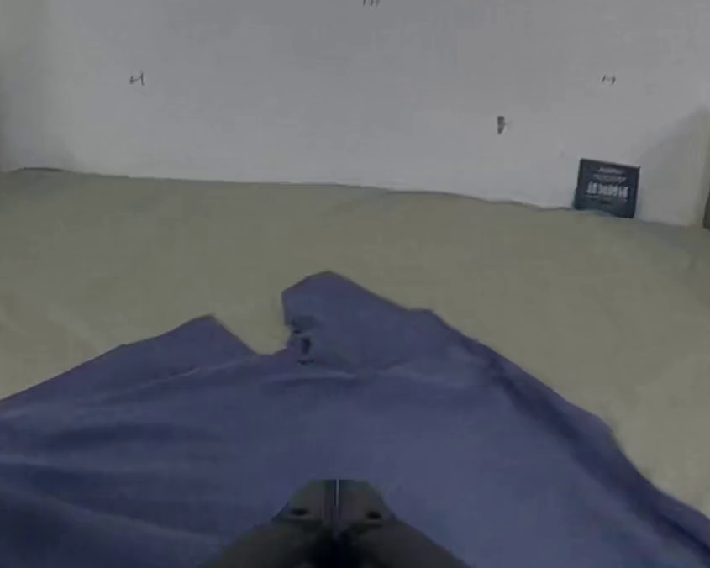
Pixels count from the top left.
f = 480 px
How far does the surface at (455, 111) sit from the surface at (549, 154)? Answer: 0.263 m
Could you estimate how much farther the surface at (455, 111) is from the camera than the surface at (666, 390)? Answer: 0.686 m
So is the surface at (549, 154) further from the camera than 0.75 m, would you say? Answer: yes
Depth comparison between the surface at (86, 55) and the surface at (538, 307): which is farther? Answer: the surface at (86, 55)
Please report the distance between the lens and the surface at (541, 213). Answer: 0.989 m
Could you tell me how far apart the surface at (86, 55) and the surface at (630, 140) really are? Answer: 1.512 m
